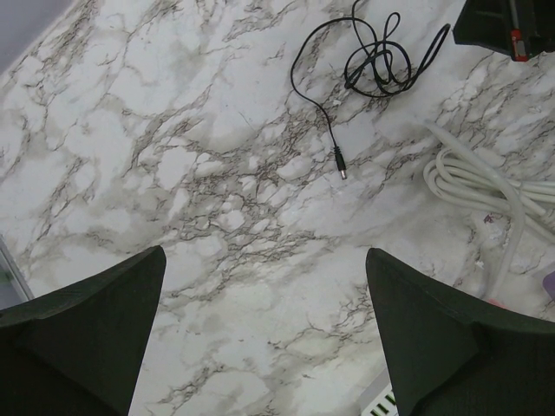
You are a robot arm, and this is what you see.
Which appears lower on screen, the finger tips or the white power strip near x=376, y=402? the white power strip near x=376, y=402
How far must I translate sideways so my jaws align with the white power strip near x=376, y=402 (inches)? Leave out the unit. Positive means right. 4.0
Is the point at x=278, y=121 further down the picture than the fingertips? no
